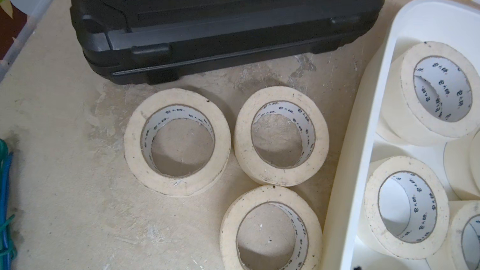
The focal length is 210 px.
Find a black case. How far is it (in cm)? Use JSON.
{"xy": [159, 27], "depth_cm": 21.6}
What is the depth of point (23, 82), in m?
0.260
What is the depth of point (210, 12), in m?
0.228
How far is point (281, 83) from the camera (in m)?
0.309
